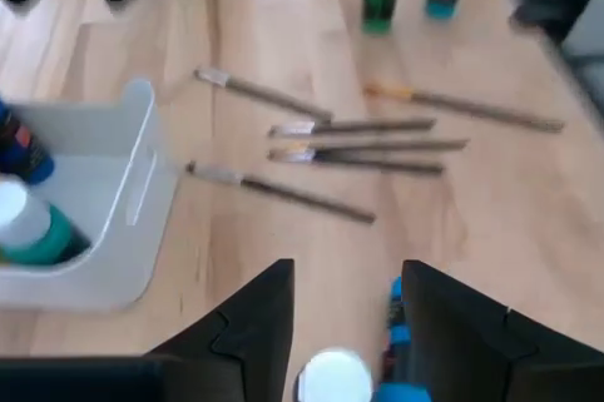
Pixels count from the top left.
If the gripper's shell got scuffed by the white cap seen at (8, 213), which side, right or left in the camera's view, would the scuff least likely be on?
right
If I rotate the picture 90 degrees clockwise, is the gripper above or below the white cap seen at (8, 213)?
below
